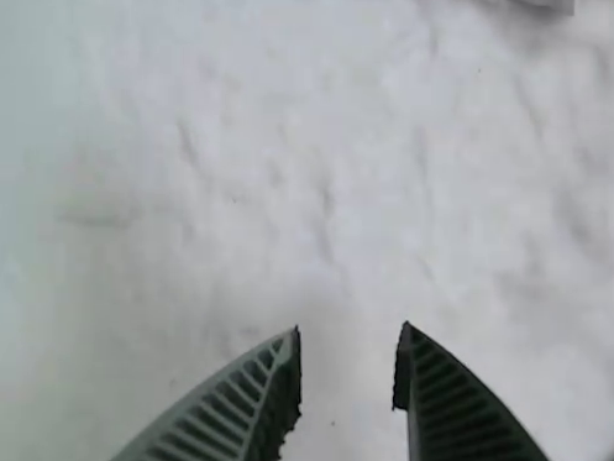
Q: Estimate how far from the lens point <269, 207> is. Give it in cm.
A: 16.0 cm
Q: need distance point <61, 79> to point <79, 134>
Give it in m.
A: 0.019 m
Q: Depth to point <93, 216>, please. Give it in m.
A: 0.176 m
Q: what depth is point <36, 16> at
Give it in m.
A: 0.187 m
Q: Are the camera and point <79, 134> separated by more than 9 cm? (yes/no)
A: yes
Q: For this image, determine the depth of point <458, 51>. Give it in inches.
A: 5.8 in
